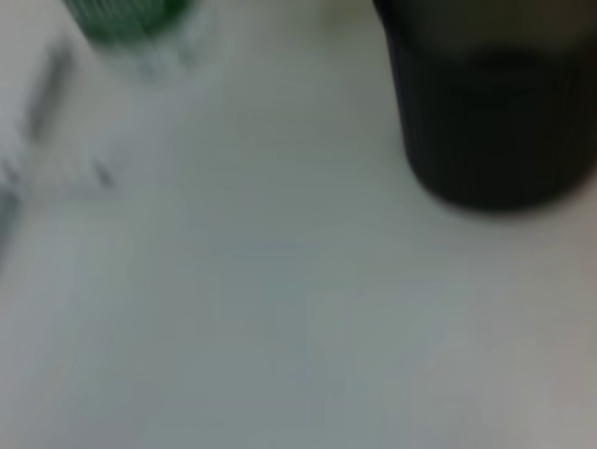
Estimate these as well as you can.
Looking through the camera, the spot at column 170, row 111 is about 38.9 cm away.
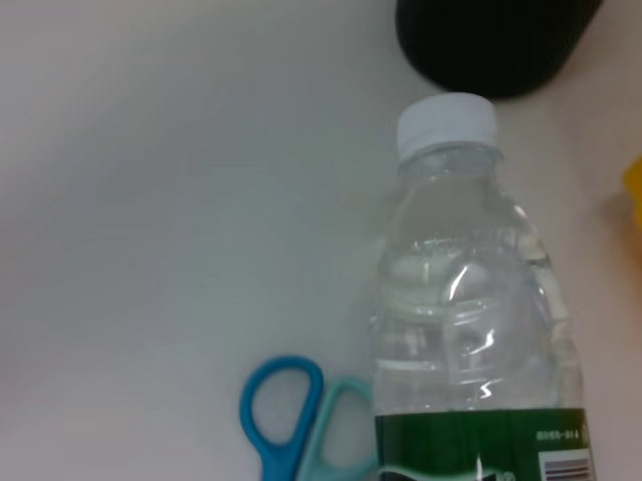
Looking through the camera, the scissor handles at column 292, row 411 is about 21.8 cm away.
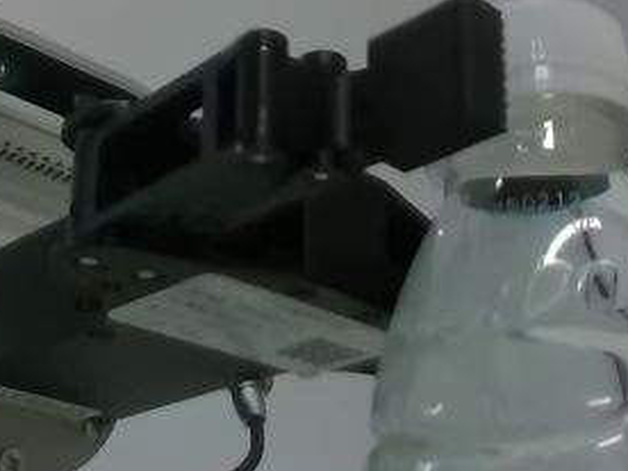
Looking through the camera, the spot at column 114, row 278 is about 19.2 cm away.
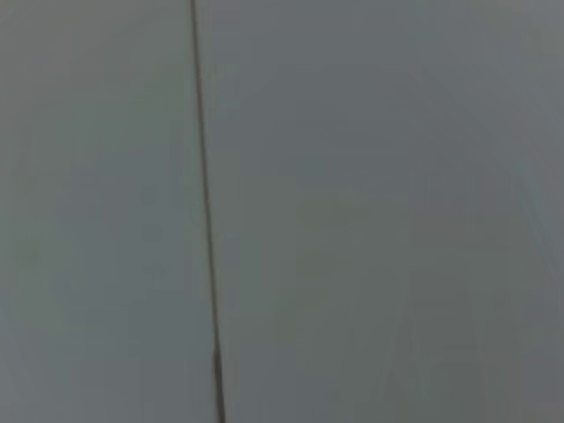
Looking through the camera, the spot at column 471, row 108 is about 40.1 cm away.
